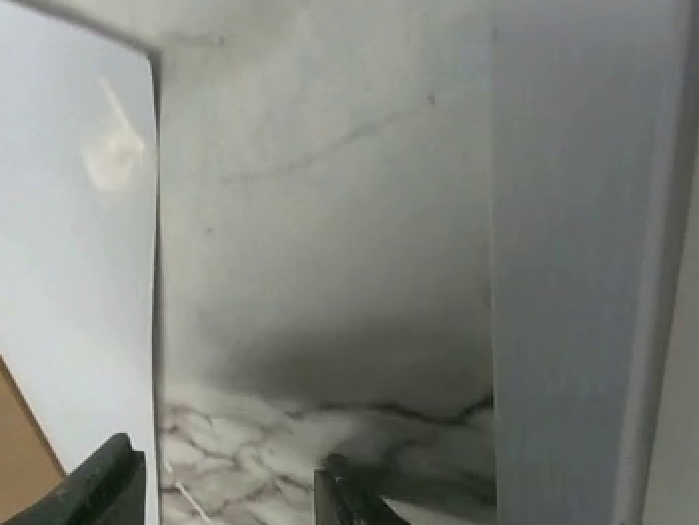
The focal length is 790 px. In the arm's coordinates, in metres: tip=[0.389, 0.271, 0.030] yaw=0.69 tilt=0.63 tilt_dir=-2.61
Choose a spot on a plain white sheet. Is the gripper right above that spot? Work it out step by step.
Plain white sheet: pixel (8, 114)
Where the gripper would land: (263, 432)
Error right in the picture ≈ -0.051 m
Error up in the picture ≈ 0.056 m
Picture right, in the arm's axes = (cos(yaw), sin(yaw)) = (cos(0.69), sin(0.69)) = (0.771, 0.637)
Picture up, in the arm's axes = (-sin(yaw), cos(yaw)) = (-0.637, 0.771)
Move = error right · picture right + error up · picture up = -0.051 · (0.771, 0.637) + 0.056 · (-0.637, 0.771) = (-0.075, 0.011) m
New position = tip + move = (0.389, 0.271) + (-0.075, 0.011) = (0.314, 0.282) m
Length of the move = √((-0.075)² + 0.011²) = 0.076 m
Lined up (within 0.02 m)? 0.076 ≥ 0.02, so no
